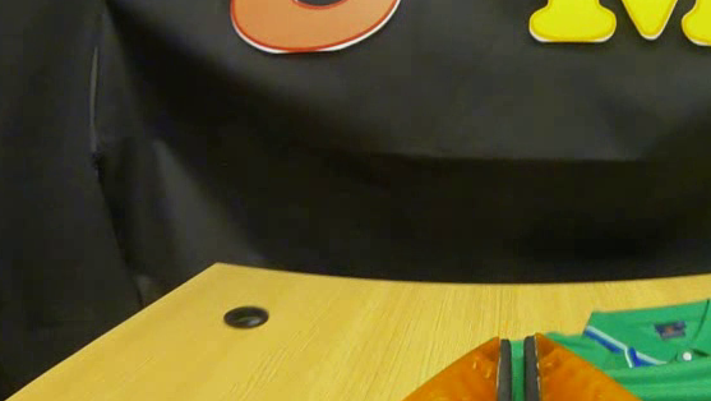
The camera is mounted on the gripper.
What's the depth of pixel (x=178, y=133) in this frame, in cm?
Depth: 65.3 centimeters.
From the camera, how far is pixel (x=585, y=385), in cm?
Depth: 10.3 centimeters.
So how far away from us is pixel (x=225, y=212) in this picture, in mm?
658 millimeters or so.
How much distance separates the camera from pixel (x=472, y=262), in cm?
52.9 centimeters or so.
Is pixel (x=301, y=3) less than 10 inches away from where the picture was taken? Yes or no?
no
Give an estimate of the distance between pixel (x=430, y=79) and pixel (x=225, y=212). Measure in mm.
That's roughly 403 millimeters.
